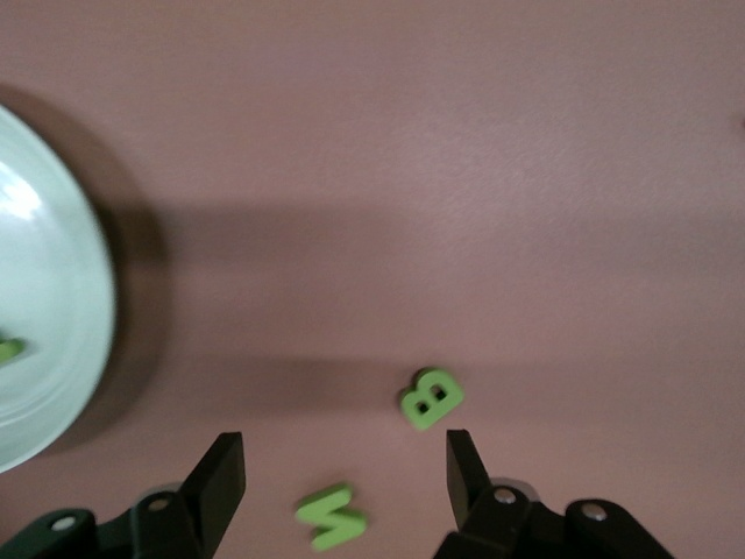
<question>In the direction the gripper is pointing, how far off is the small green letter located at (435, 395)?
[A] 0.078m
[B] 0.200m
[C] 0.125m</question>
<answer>A</answer>
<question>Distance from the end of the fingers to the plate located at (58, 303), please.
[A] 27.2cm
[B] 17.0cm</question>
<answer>B</answer>
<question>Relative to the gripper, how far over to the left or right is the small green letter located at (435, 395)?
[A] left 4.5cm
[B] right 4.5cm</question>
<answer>B</answer>
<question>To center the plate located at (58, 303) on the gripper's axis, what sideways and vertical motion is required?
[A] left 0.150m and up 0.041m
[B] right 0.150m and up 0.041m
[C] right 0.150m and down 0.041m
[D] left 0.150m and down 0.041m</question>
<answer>A</answer>
